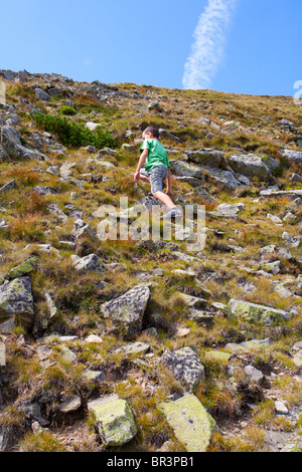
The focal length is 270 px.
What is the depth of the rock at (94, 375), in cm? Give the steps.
Endpoints: (82, 373), (105, 376)
Real size ≈ 29.6 cm
Size in pixels = sqrt((105 - 82)^2 + (376 - 373)^2) = 23 px
Distance from the camera = focal length * real size / size in pixels = 270 * 29.6 / 23 = 347.5 cm
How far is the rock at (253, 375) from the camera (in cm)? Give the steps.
Endpoints: (244, 368), (262, 379)
Real size ≈ 31.0 cm
Size in pixels = sqrt((262 - 244)^2 + (379 - 368)^2) = 21 px
Distance from the camera = focal length * real size / size in pixels = 270 * 31.0 / 21 = 398.6 cm
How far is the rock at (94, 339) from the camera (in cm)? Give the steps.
Endpoints: (84, 340), (102, 339)
Real size ≈ 26.0 cm
Size in pixels = sqrt((102 - 84)^2 + (340 - 339)^2) = 18 px
Distance from the camera = focal length * real size / size in pixels = 270 * 26.0 / 18 = 390.0 cm
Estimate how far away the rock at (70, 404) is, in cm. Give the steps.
Endpoints: (59, 410), (81, 398)
Real size ≈ 29.1 cm
Size in pixels = sqrt((81 - 59)^2 + (410 - 398)^2) = 25 px
Distance from the camera = focal length * real size / size in pixels = 270 * 29.1 / 25 = 314.3 cm
